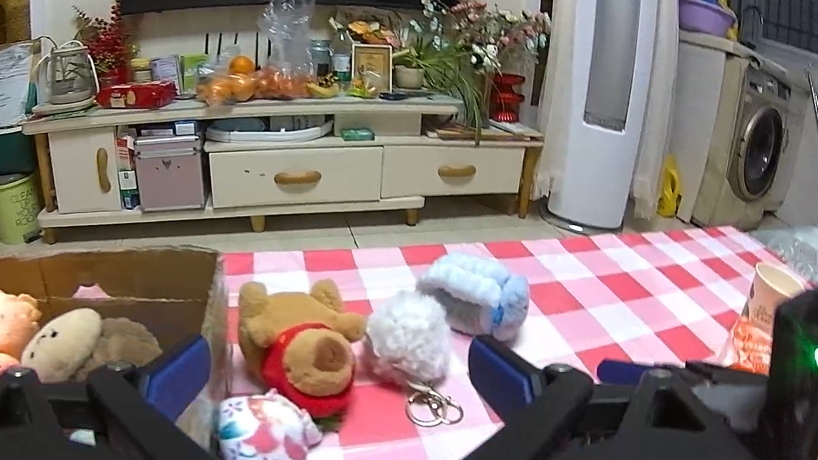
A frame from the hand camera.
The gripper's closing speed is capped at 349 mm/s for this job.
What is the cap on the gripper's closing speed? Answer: The gripper's closing speed is capped at 349 mm/s.
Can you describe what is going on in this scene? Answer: A robot's grippers are over a table with several soft items on it, including a plush bear and a fluffy ball with a metal ring, next to an open box holding more plush toys. Behind the table there is a long low cabinet crowded with fruit, flowers and other household things, with a washing machine off to the right.
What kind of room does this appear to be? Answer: It appears to be a lived-in room in a home.
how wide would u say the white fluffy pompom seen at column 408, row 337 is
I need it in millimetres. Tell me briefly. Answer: The white fluffy pompom seen at column 408, row 337 has a width of 61 mm.
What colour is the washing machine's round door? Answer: Dark, nearly black
